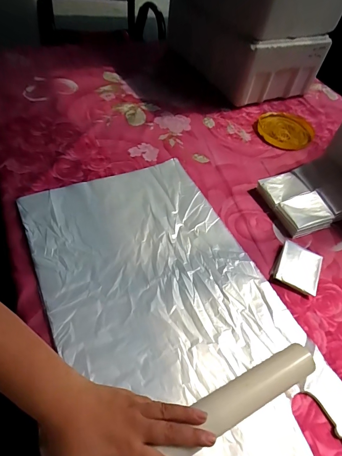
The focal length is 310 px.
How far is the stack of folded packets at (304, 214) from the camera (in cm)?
56.9
